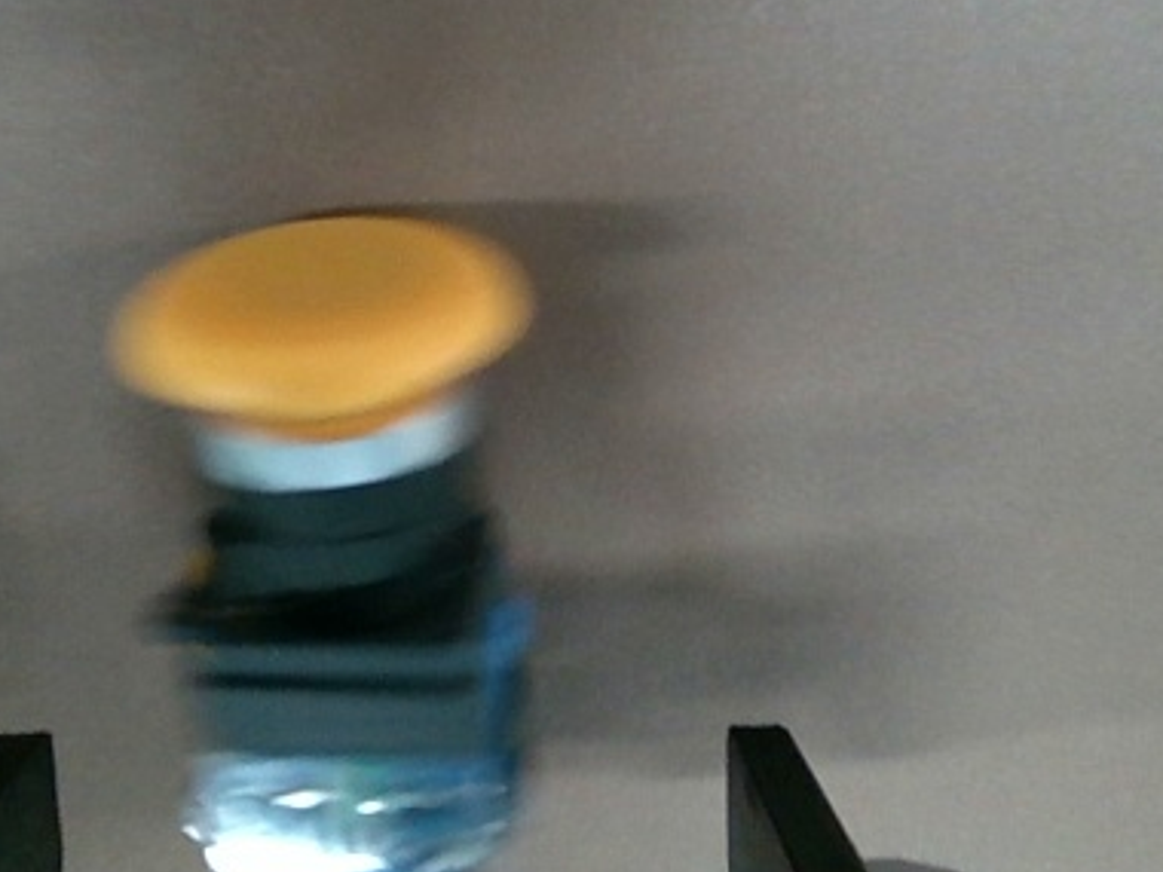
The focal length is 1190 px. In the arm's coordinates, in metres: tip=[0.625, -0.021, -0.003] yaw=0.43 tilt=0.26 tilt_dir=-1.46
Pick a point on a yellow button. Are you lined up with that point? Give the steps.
Yellow button: at (332, 570)
Spot straight below the gripper: (391, 754)
Error right in the picture: about -0.002 m
Error up in the picture: about 0.044 m
Picture right, in the arm's axes = (cos(yaw), sin(yaw)) = (cos(0.43), sin(0.43)) = (0.909, 0.417)
Picture up, in the arm's axes = (-sin(yaw), cos(yaw)) = (-0.417, 0.909)
Move = error right * picture right + error up * picture up = -0.002 * (0.909, 0.417) + 0.044 * (-0.417, 0.909) = (-0.020, 0.039) m
Target = tip + move = (0.625, -0.021) + (-0.020, 0.039) = (0.605, 0.018) m
Length of the move = sqrt((-0.020)^2 + 0.039^2) = 0.044 m
Lined up (within 0.02 m)? 0.044 >= 0.02, so no
